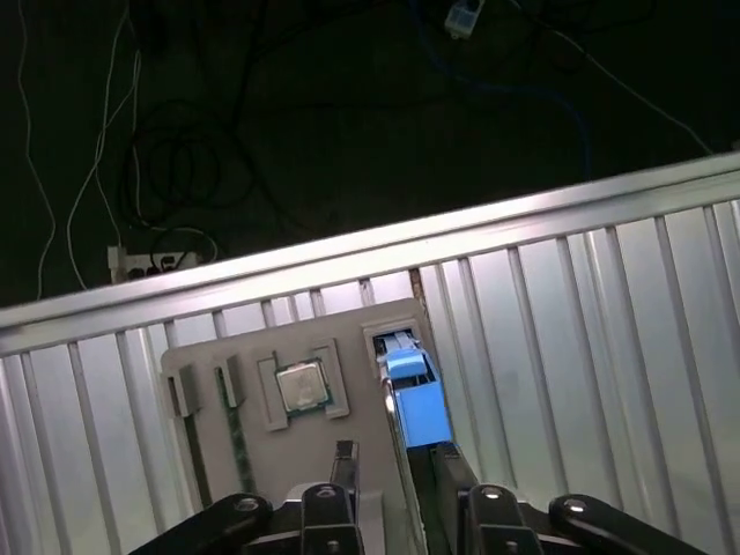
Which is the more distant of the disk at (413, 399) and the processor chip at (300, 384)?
processor chip
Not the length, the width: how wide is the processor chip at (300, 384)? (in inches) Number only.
1.3
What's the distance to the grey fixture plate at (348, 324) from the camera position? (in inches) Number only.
13.9
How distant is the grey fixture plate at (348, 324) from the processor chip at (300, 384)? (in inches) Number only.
2.3
